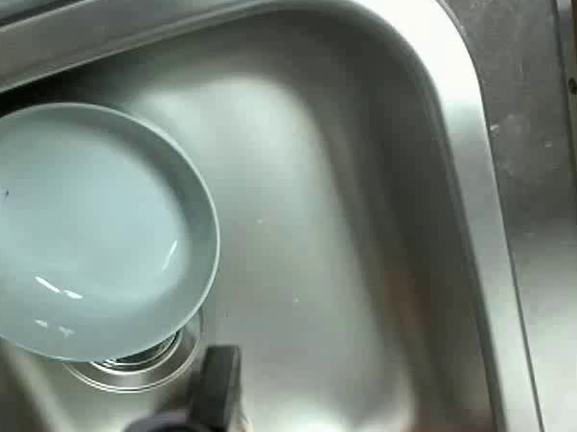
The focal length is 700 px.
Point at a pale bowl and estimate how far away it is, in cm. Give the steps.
Location: (76, 233)
Edges: (76, 103), (76, 362)
Size in pixels = 362 − 103 = 259 px
Physical size ≈ 18.1 cm
Depth = focal length × physical size ÷ size in pixels = 700 × 18.1 ÷ 259 = 48.9 cm
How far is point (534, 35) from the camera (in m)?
0.494
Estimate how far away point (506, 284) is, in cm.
44.4
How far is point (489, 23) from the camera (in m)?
0.487
